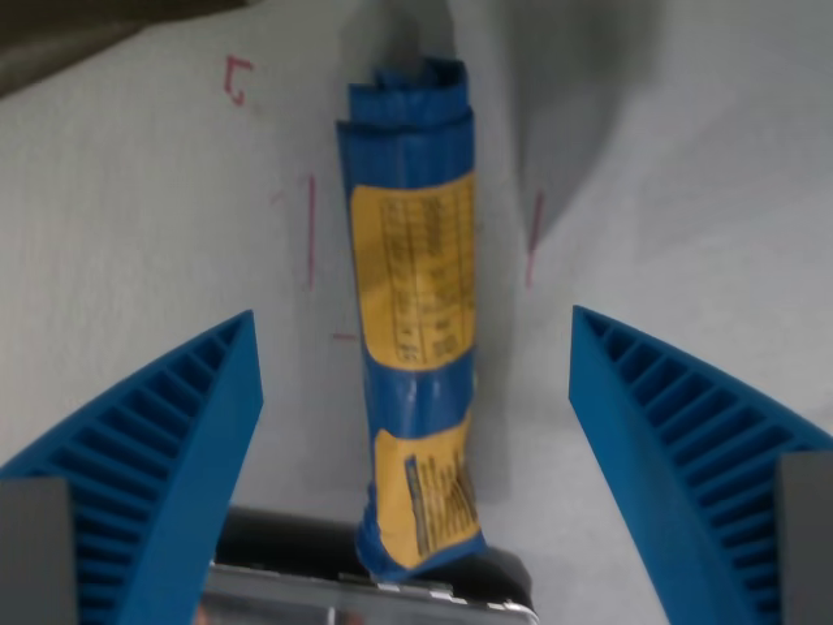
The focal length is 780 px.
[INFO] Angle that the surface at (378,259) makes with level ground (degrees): 35 degrees
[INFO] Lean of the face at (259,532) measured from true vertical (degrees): 82 degrees
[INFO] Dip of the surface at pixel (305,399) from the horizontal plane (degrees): 0 degrees
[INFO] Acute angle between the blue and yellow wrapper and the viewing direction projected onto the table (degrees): 4 degrees
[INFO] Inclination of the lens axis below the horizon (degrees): 66 degrees
